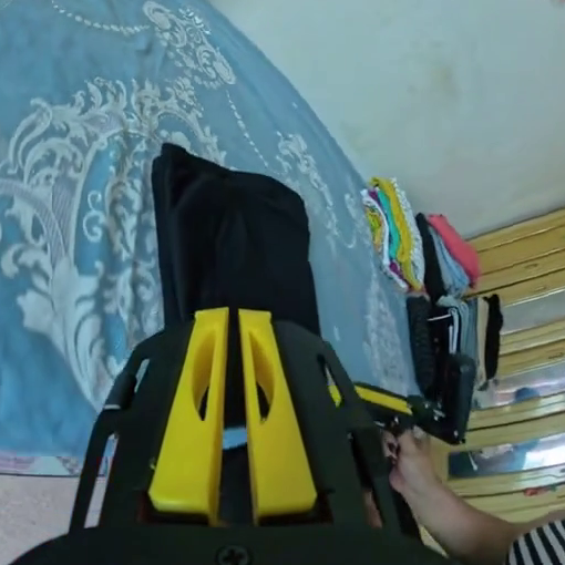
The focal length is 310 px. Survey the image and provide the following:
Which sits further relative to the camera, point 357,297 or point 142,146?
point 357,297

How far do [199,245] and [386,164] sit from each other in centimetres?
113.3

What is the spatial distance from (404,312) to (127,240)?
1141 millimetres

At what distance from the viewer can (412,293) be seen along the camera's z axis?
1.26m

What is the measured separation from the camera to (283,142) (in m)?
0.64

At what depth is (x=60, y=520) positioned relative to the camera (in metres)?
0.41

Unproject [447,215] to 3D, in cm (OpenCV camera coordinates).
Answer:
(87.2, -36.7, 153.3)

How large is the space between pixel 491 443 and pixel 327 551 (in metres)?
1.77

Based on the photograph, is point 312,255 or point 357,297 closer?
point 312,255

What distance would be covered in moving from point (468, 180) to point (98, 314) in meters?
1.56

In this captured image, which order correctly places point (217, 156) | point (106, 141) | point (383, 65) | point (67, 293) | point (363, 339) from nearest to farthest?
point (67, 293) < point (106, 141) < point (217, 156) < point (363, 339) < point (383, 65)

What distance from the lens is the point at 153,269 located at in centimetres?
25.8

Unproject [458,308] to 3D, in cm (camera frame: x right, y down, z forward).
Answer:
(69.6, 8.4, 113.4)

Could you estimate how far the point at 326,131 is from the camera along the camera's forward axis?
0.99 metres

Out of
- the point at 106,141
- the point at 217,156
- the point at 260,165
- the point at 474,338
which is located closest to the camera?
the point at 106,141

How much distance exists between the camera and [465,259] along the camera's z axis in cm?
122.7

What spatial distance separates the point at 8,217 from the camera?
0.16m

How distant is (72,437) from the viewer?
0.16 metres

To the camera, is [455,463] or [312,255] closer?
[312,255]

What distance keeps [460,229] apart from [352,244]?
1.19 m

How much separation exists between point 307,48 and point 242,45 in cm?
22.3

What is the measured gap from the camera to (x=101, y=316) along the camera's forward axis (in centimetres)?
19.9

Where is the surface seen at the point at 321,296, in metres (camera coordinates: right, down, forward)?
(0.069, 0.023, 0.546)
